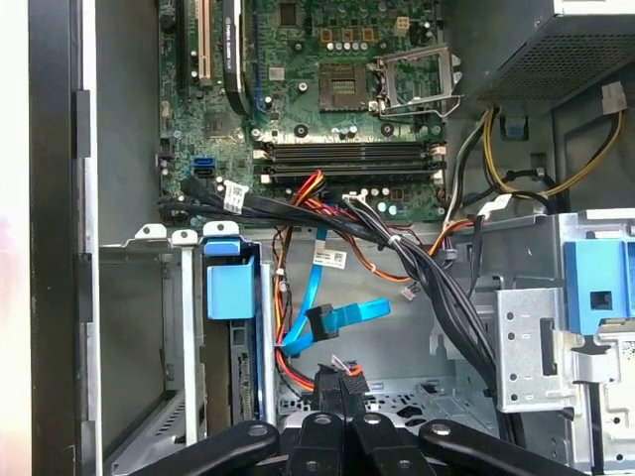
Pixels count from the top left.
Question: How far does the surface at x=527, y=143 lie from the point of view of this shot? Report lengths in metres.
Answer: The range from the camera to the surface at x=527, y=143 is 0.358 m.

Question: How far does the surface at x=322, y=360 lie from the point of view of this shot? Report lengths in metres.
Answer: The range from the camera to the surface at x=322, y=360 is 0.349 m.

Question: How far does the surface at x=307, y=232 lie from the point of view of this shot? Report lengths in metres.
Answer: The range from the camera to the surface at x=307, y=232 is 0.346 m.

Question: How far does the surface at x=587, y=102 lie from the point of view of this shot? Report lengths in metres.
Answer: The range from the camera to the surface at x=587, y=102 is 0.322 m.

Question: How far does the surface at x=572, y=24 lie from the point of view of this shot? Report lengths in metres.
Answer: The range from the camera to the surface at x=572, y=24 is 0.213 m.

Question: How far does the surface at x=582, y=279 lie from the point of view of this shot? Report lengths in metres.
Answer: The range from the camera to the surface at x=582, y=279 is 0.187 m.

